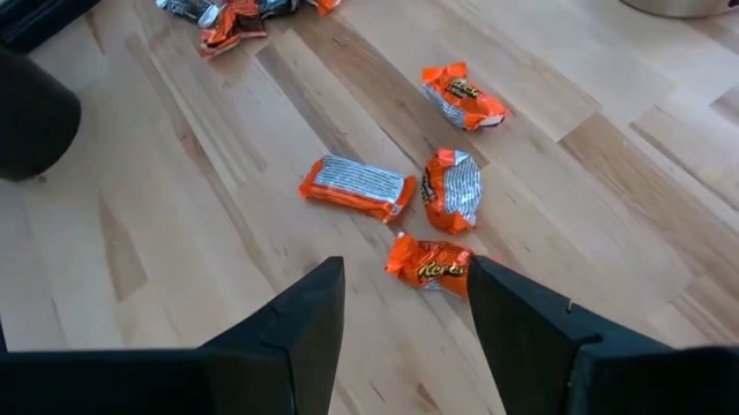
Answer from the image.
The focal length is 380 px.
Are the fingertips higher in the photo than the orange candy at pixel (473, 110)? No.
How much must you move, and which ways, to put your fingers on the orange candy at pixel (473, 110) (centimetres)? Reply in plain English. To get to the orange candy at pixel (473, 110): 5.7 centimetres to the right, 2.7 centimetres up and 17.6 centimetres forward.
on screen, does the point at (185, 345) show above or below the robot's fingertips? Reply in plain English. In the picture, the point at (185, 345) is below the robot's fingertips.
